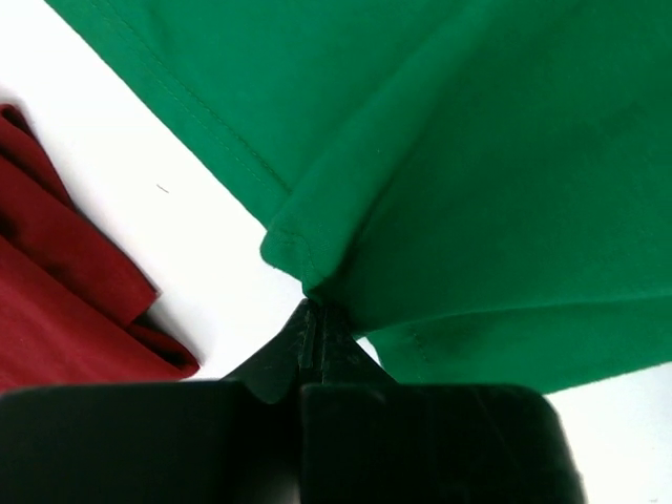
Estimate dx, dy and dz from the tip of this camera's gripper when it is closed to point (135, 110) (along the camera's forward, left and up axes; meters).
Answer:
(0.004, 0.070, 0.072)

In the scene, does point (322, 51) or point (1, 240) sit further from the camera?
point (1, 240)

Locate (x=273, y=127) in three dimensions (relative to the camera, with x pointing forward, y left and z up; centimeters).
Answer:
(13.2, 2.1, 4.2)

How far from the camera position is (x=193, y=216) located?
174mm

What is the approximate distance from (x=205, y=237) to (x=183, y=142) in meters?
0.045

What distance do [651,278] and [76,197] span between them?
9.27 inches

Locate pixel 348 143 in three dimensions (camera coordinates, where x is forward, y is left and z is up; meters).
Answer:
(0.120, -0.003, 0.034)

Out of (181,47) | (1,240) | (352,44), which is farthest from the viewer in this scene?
(1,240)

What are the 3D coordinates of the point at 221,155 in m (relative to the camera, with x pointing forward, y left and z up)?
(0.144, 0.042, 0.036)

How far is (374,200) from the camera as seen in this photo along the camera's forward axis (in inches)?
4.90

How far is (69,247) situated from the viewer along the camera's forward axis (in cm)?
19.5

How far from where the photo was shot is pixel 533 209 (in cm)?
11.2

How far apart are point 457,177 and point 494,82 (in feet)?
0.086

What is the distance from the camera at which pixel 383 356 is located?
16.1 centimetres

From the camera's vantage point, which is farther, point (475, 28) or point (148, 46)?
point (148, 46)

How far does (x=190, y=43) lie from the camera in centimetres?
12.7

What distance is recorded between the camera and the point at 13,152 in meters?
0.184

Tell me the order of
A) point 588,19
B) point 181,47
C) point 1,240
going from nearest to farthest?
point 588,19
point 181,47
point 1,240

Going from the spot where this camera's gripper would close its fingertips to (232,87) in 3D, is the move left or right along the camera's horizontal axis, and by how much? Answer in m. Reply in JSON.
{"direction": "left", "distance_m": 0.028}

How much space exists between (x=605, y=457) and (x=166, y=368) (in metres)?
0.207

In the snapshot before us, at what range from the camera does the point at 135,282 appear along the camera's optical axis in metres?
0.212

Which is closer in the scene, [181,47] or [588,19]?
[588,19]

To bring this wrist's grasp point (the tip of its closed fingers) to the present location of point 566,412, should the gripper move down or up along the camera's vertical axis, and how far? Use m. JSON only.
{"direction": "down", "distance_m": 0.040}

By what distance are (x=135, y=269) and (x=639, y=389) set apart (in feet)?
0.727

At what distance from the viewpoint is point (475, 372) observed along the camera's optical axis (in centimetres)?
14.5

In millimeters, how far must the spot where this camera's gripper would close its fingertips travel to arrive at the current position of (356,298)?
14

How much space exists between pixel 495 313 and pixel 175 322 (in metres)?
0.174
